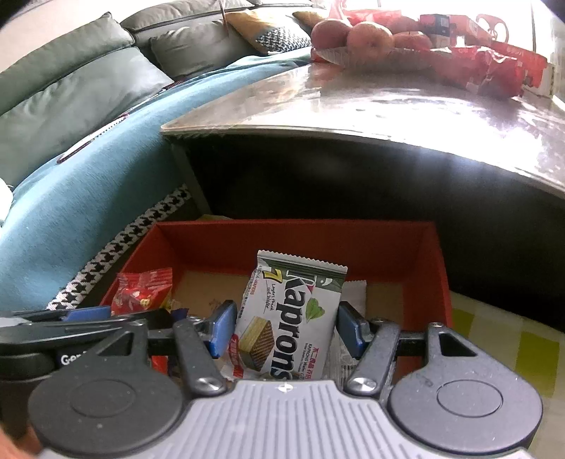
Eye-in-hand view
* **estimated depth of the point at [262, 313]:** 0.132 meters
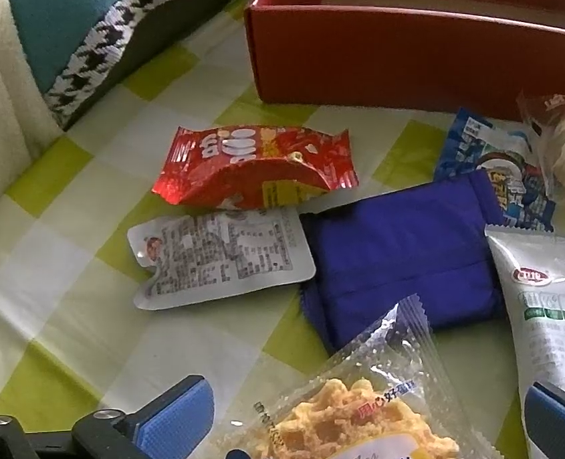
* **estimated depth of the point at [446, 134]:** 0.282 meters
